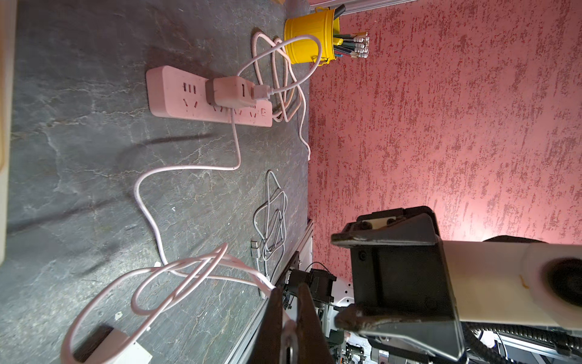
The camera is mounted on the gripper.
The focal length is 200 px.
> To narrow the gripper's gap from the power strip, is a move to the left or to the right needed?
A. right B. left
B.
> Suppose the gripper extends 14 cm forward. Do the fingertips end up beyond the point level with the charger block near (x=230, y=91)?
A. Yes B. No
B.
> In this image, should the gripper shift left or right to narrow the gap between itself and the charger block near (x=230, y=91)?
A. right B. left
B.
